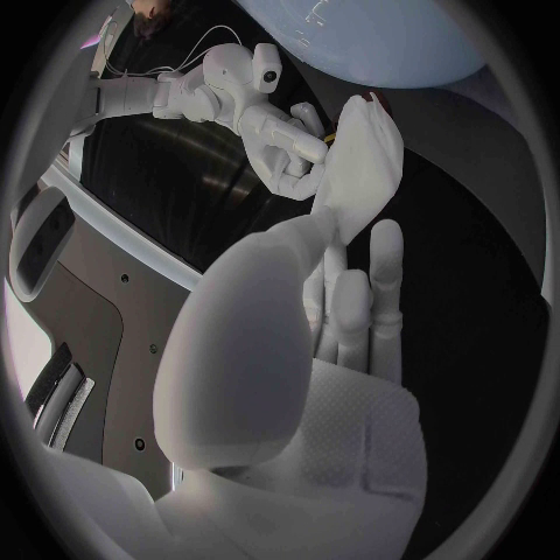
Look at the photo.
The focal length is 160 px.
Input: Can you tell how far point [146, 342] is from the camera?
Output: 94.0 cm
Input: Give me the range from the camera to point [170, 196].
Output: 103.2 cm
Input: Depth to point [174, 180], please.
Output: 94.8 cm
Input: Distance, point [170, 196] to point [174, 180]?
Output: 13.5 cm
